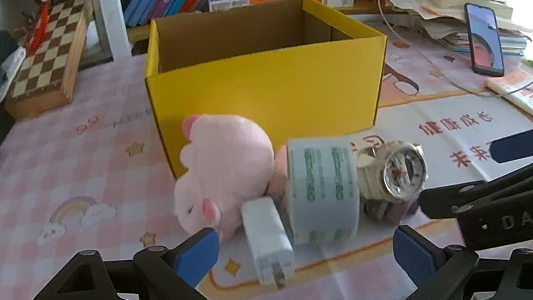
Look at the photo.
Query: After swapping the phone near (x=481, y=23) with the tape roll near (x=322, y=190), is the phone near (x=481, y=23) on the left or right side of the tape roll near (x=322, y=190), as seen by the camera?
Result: left
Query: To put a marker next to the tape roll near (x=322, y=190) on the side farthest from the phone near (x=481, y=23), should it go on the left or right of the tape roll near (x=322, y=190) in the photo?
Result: left
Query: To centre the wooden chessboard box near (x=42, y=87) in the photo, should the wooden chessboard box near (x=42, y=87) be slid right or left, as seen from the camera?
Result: right
